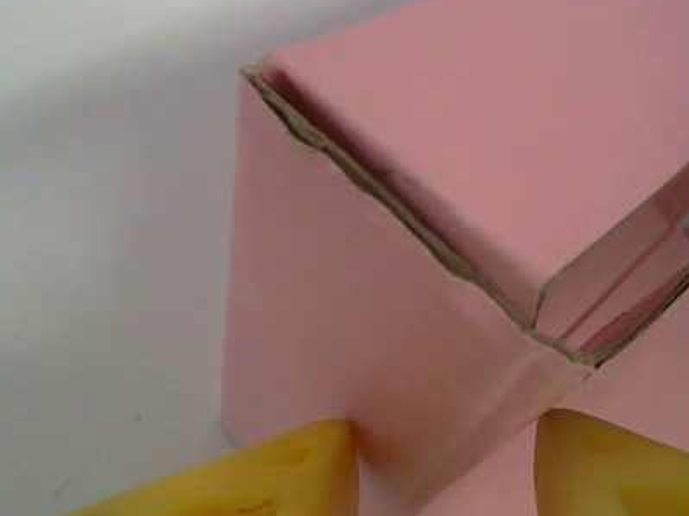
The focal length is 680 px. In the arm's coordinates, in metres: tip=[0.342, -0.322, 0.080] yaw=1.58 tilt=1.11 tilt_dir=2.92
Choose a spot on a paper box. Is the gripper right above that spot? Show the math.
Paper box: at (472, 166)
Where the gripper would land: (437, 451)
Gap right in the image ≈ -0.014 m (measured parallel to the ground, though from here the point appears right of the landing spot)
Gap up in the image ≈ 0.018 m
Image right, in the arm's axes = (cos(yaw), sin(yaw)) = (cos(1.58), sin(1.58)) = (-0.009, 1.000)
Image up, in the arm's axes = (-sin(yaw), cos(yaw)) = (-1.000, -0.009)
Move = gap right × image right + gap up × image up = -0.014 × (-0.009, 1.000) + 0.018 × (-1.000, -0.009) = (-0.018, -0.014) m
New position = tip + move = (0.342, -0.322) + (-0.018, -0.014) = (0.324, -0.336) m
Length of the move = √((-0.018)² + (-0.014)²) = 0.023 m
Lined up (within 0.02 m)? 0.023 ≥ 0.02, so no
